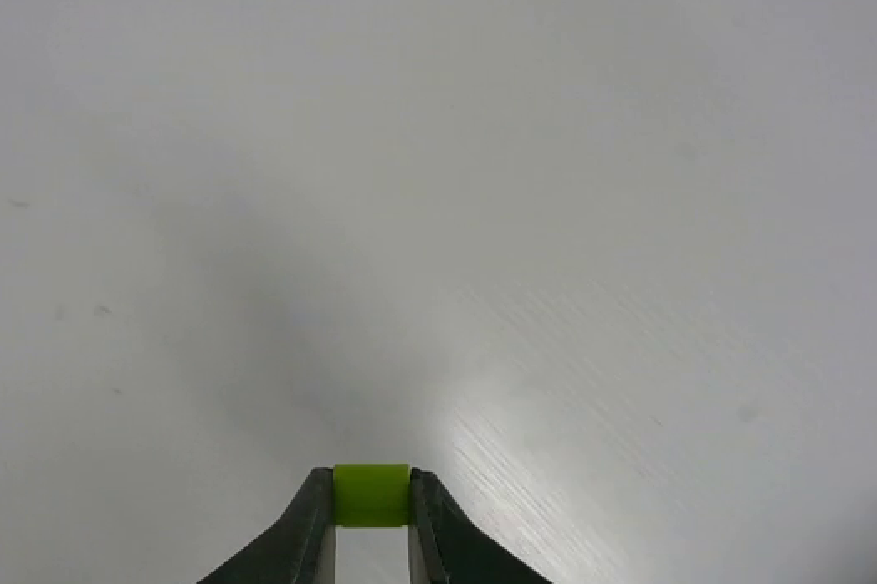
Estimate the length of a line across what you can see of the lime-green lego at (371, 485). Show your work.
Actual span ≈ 1.2 cm
Endpoints: (371, 464), (371, 526)
Apparent span = 526 - 464 = 62 px
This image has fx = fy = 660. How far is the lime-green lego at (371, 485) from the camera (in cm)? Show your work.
Distance from the camera = focal length · actual span / apparent span = 660 · 1.2 / 62 = 12.8 cm
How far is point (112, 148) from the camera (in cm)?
33.5
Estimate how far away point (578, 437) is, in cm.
32.8
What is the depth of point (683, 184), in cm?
32.8
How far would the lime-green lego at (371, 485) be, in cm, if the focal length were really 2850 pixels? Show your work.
Distance from the camera = focal length · actual span / apparent span = 2850 · 1.2 / 62 = 55.2 cm
